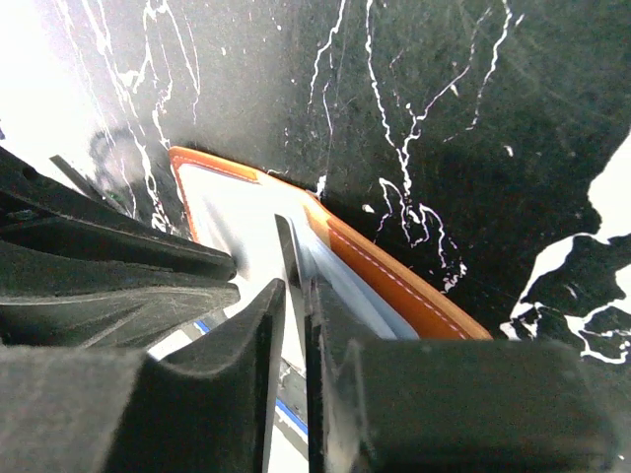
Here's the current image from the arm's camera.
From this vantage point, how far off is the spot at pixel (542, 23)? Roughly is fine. approx. 63 mm
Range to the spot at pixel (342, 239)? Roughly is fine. approx. 116 mm
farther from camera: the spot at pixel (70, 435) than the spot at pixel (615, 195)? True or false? false
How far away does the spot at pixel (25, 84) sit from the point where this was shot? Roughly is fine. approx. 314 mm
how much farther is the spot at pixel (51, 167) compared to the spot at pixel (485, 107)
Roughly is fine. approx. 304 mm
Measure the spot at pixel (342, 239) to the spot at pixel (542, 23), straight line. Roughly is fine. approx. 70 mm
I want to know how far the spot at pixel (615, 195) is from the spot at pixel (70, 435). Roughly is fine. approx. 86 mm
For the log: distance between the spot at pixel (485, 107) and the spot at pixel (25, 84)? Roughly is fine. approx. 376 mm
